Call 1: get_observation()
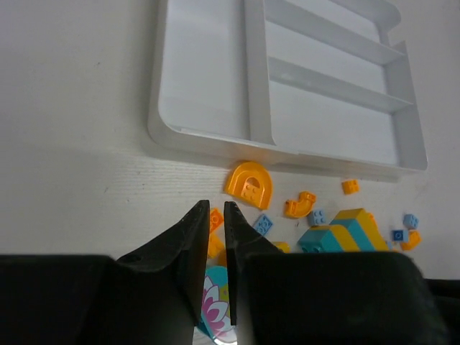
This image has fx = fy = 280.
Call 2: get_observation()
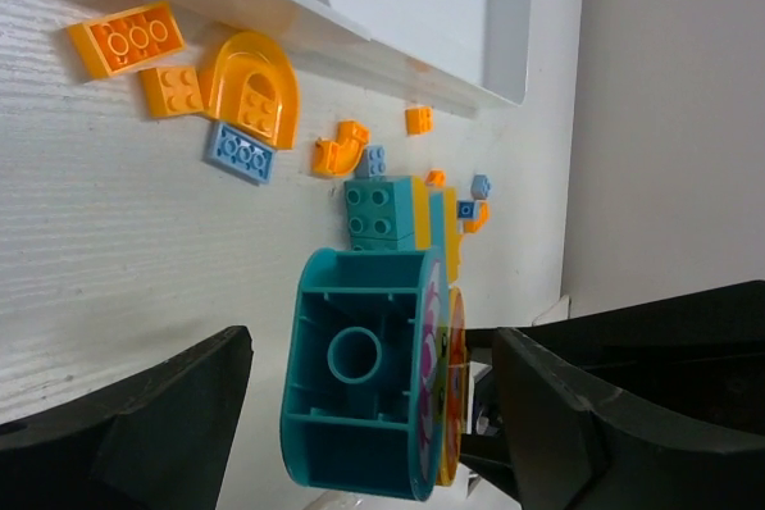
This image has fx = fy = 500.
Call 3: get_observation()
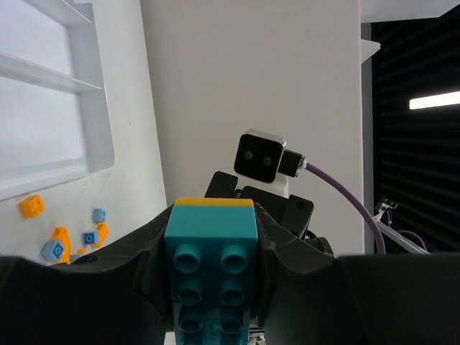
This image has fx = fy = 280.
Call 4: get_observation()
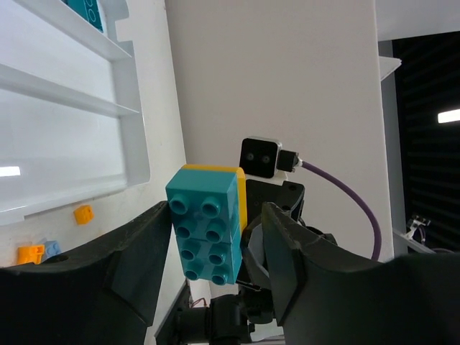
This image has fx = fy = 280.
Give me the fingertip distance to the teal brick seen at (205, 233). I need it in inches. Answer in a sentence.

The distance separating the teal brick seen at (205, 233) from the fingertips is 0.7 inches.

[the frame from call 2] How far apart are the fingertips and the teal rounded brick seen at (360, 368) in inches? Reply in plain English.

Distance from the fingertips to the teal rounded brick seen at (360, 368): 0.8 inches.

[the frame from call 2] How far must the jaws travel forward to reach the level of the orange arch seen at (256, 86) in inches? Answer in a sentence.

Looking down the gripper's axis, the fingertips are behind the orange arch seen at (256, 86) by 4.5 inches.

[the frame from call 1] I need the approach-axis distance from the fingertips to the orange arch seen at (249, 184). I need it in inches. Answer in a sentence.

The gripper's remaining advance to be level with the orange arch seen at (249, 184) is 3.3 inches.

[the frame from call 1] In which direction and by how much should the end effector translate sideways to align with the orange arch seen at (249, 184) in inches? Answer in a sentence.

Laterally, the orange arch seen at (249, 184) lies away from the gripper tips by 0.9 inches to the right.

